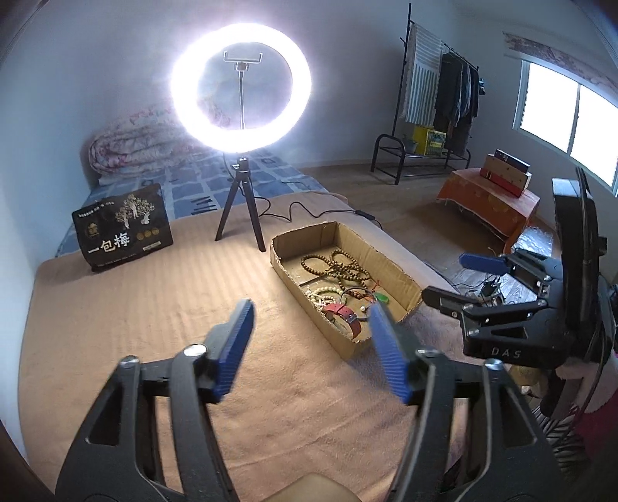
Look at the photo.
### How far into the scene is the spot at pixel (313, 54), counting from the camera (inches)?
The spot at pixel (313, 54) appears at a camera distance of 55.4 inches.

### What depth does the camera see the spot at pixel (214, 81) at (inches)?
The image puts the spot at pixel (214, 81) at a depth of 13.4 inches.

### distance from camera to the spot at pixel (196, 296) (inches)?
Measured from the camera, the spot at pixel (196, 296) is 15.5 inches away.

